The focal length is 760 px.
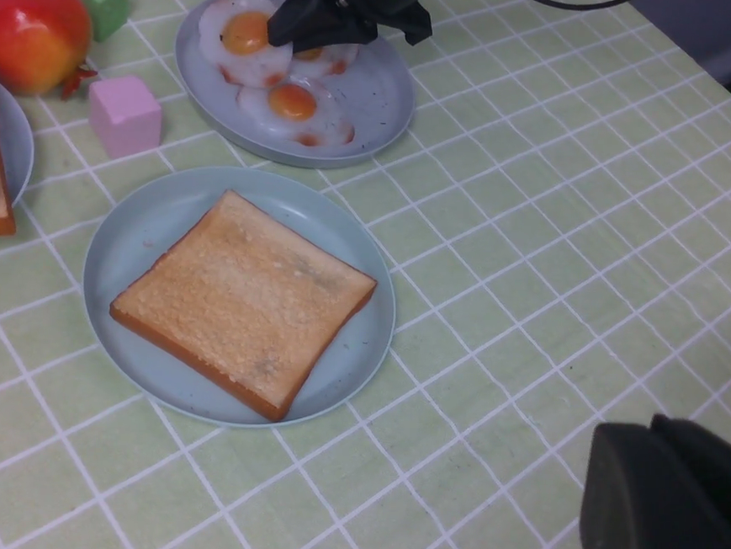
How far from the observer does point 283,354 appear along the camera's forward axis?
17.34 inches

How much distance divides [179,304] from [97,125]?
16.8 centimetres

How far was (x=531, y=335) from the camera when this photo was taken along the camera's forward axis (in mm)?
555

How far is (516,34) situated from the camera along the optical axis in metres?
0.817

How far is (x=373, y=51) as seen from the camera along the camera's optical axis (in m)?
0.664

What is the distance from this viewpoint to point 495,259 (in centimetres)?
59.4

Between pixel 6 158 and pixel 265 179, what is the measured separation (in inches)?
6.53

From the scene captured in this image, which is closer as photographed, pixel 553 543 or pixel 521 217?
pixel 553 543

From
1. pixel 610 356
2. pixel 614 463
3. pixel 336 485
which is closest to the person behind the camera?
pixel 614 463

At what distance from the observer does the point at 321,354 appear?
45.2 cm

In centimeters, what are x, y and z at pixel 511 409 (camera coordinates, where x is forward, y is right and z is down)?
(50.8, 9.7, 9.0)

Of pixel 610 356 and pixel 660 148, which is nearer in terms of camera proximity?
pixel 610 356

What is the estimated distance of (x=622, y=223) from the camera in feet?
2.198

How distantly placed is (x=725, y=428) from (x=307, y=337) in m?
0.323

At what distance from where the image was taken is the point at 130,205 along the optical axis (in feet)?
1.611

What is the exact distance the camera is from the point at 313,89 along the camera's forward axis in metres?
0.616

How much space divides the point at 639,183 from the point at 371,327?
34.9 cm

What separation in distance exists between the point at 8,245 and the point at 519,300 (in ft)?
1.161

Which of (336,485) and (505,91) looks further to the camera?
(505,91)

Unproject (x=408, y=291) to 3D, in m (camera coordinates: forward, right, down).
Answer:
(0.544, 0.031, 0.012)

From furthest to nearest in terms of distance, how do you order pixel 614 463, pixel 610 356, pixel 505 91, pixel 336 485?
pixel 505 91, pixel 610 356, pixel 336 485, pixel 614 463

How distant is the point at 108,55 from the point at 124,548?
0.384 metres

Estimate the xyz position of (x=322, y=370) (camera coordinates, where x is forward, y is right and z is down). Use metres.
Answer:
(0.474, -0.027, 0.060)
